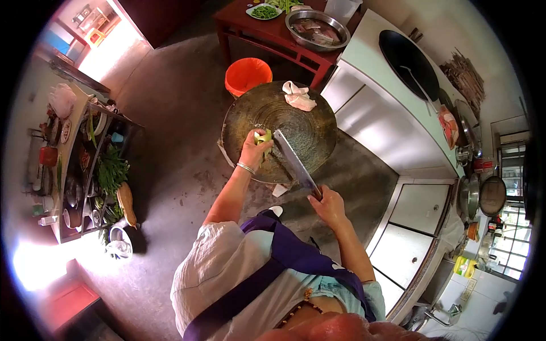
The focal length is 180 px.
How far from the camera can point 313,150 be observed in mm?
588

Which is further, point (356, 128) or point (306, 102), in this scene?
point (356, 128)

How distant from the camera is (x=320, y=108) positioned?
59.6 centimetres

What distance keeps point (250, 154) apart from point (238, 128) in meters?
0.15

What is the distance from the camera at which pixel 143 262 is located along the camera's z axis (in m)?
1.29

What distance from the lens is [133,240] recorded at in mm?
1238

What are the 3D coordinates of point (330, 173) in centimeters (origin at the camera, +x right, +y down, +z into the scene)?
(52.8, -6.3, 146.7)

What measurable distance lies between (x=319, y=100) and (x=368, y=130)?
77.4cm

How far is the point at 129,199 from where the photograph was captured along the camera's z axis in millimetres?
1214

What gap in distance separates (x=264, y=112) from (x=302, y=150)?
18.7cm

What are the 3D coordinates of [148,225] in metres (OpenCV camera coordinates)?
(-1.121, 0.414, 1.281)

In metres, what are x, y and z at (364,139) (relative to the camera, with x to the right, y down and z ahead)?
(0.792, -0.344, 1.291)

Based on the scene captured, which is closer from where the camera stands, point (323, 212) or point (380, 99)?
point (323, 212)

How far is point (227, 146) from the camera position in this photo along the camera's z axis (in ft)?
1.87

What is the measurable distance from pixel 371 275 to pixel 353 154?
4.312ft

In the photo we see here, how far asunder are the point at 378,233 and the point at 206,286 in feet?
5.36

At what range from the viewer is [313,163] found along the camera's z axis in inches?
23.11

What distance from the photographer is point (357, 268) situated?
360 millimetres

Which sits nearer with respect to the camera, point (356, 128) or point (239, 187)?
point (239, 187)

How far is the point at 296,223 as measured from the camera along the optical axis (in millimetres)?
1416

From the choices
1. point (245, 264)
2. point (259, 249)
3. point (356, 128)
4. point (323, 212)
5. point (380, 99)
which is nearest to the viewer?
point (245, 264)

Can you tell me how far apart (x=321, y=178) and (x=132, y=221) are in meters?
1.79

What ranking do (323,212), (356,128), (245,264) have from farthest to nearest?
(356,128) > (323,212) > (245,264)
